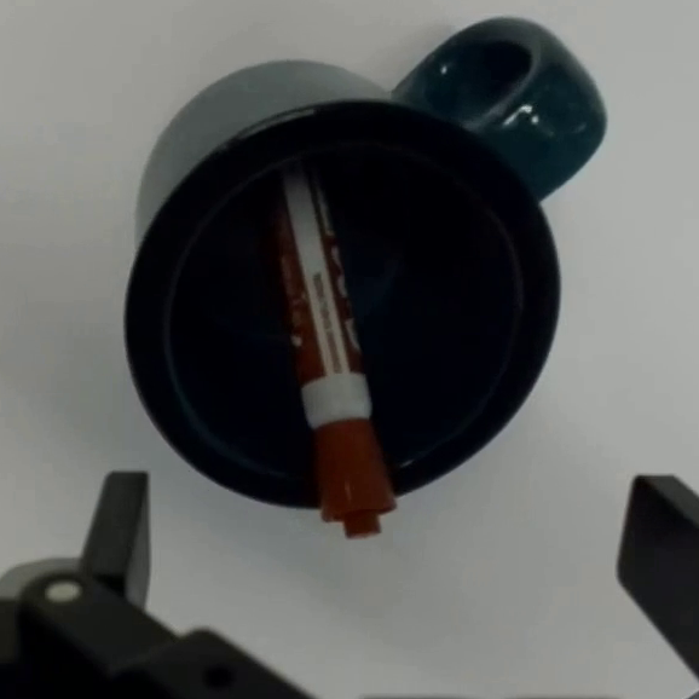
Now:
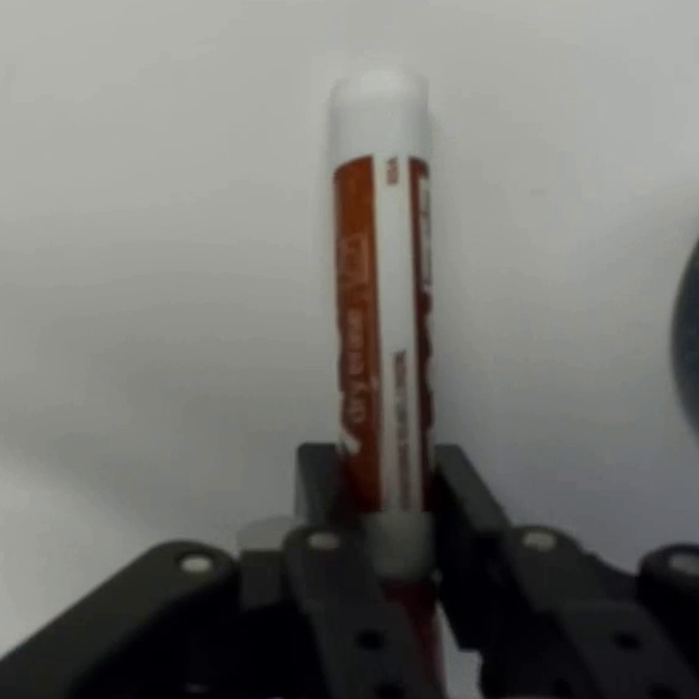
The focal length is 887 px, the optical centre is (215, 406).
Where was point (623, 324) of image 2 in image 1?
[102, 203]
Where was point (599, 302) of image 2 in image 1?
[85, 183]
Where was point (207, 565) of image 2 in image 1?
on the gripper
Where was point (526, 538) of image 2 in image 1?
on the gripper
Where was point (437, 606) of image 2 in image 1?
on the gripper
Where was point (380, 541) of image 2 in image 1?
moved
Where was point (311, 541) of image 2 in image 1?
on the gripper
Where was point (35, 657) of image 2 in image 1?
on the gripper
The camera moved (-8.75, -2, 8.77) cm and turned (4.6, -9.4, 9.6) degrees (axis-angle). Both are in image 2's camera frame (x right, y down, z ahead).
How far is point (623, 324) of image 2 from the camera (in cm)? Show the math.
Same point in image 1: (102, 203)
Lens distortion: small
Corrected for the turn = (102, 203) rotated by (-4.6, 9.4, -9.6) degrees = (223, 287)
Disparity in x = 223 − 623 = -400 px
Pixels from centre = 223 − 215 = 8 px
Depth = (focal length × move right − pixels from centre × move ahead) / disparity = (887 × (-8.75) − 8 × 8.77) / (-400) = (-7761.25 − 70.16) / (-400) = -7831.41 / (-400) = 19.6 cm
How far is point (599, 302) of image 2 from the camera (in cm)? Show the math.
Same point in image 1: (85, 183)
Lens distortion: small
Corrected for the turn = (85, 183) rotated by (-4.6, 9.4, -9.6) degrees = (203, 272)
Disparity in x = 203 − 599 = -396 px
Pixels from centre = 203 − 215 = -12 px
Depth = (focal length × move right − pixels from centre × move ahead) / disparity = (887 × (-8.75) − (-12) × 8.77) / (-396) = (-7761.25 − (-105.24)) / (-396) = -7656.01 / (-396) = 19.3 cm
